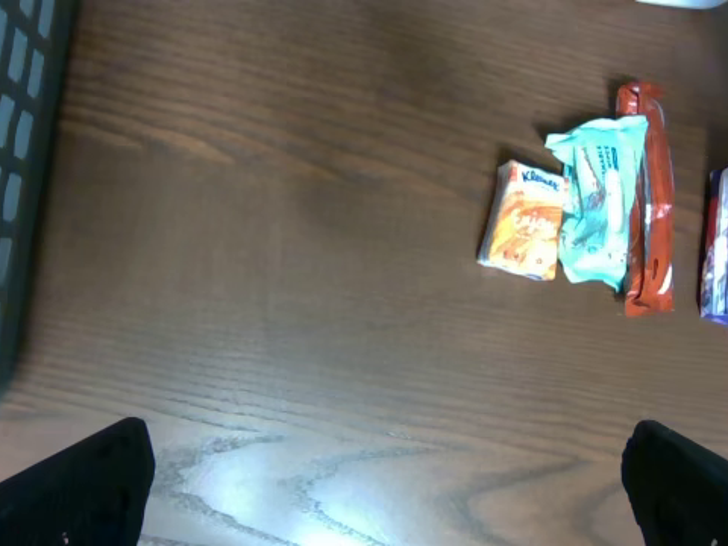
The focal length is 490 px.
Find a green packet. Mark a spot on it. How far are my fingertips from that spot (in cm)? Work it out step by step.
Where the fingertips would meet: pixel (382, 448), depth ~ 9.5 cm
Green packet: pixel (601, 150), depth ~ 33.6 cm
Forward = object depth - fingertip depth = 33.6 - 9.5 = 24.1 cm
Right of the fingertips ~ 14.7 cm
Down from the fingertips ~ -11.8 cm
Distance = sqrt(forward**2 + right**2 + down**2) = sqrt(24.1**2 + 14.7**2 + (-11.8)**2) = 30.6 cm
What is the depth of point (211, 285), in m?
0.334
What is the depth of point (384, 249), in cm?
35.2
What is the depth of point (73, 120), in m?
0.328
